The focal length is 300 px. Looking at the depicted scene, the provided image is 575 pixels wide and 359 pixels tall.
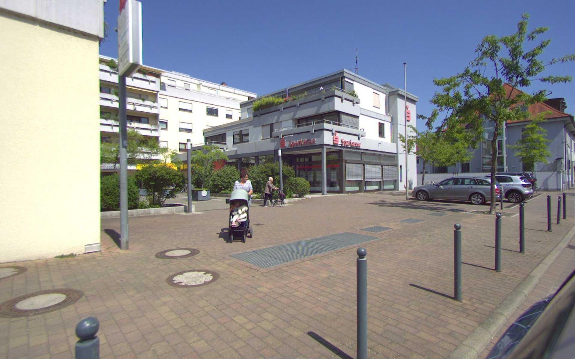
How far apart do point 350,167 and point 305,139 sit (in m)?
4.15

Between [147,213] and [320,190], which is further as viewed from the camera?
[320,190]

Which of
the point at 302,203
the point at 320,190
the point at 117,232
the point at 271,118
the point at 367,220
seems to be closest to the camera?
the point at 117,232

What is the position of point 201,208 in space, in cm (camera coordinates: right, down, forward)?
(-408, 153, 1482)

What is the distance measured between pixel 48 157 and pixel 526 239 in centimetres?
1026

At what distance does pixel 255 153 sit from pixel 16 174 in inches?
837

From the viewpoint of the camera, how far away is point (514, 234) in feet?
25.4

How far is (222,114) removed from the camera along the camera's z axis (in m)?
44.4

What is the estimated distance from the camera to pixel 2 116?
4690 mm

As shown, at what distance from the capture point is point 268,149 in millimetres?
24851

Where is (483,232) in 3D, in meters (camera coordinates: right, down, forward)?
(5.40, 1.46, 8.03)

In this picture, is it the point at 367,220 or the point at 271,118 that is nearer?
the point at 367,220

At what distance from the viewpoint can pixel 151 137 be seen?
35.7m

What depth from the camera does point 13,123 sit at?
15.6 ft

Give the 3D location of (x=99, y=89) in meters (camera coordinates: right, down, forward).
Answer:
(-3.48, -1.56, 5.61)

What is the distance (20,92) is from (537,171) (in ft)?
127

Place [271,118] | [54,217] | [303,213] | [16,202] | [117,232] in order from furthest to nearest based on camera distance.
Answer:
[271,118]
[303,213]
[117,232]
[54,217]
[16,202]

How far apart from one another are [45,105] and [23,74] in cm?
52

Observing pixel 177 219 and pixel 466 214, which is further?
pixel 466 214

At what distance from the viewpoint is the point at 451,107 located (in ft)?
43.6

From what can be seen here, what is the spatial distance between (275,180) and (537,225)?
453 inches

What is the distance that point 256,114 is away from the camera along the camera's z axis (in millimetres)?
29070

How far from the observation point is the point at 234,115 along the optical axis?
151 ft
